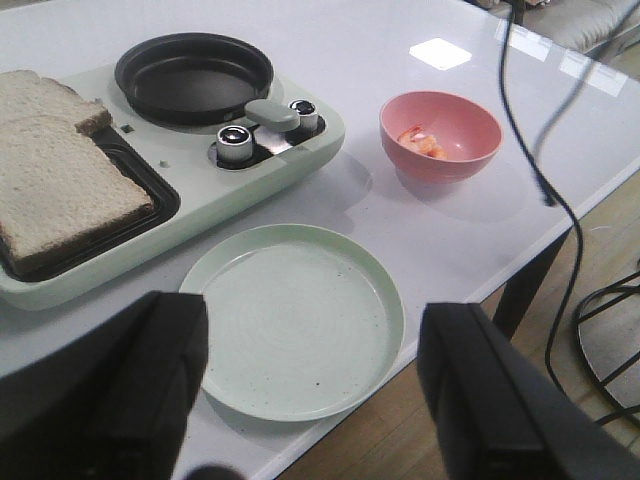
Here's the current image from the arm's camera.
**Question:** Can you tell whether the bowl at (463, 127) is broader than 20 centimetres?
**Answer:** no

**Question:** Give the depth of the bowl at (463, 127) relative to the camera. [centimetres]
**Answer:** 58.1 centimetres

